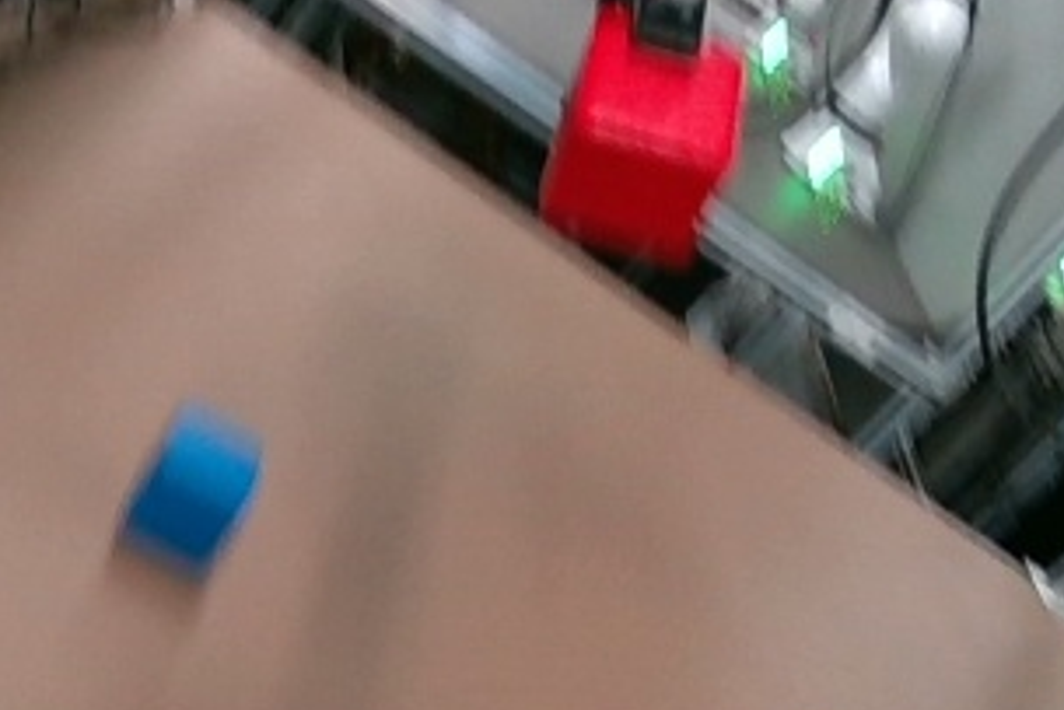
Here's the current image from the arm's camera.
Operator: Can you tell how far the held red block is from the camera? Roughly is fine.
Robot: 14 inches
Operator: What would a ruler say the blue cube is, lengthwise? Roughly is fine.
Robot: 3 inches
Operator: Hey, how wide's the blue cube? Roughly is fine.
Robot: 2 inches
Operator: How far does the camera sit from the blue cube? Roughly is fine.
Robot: 26 inches
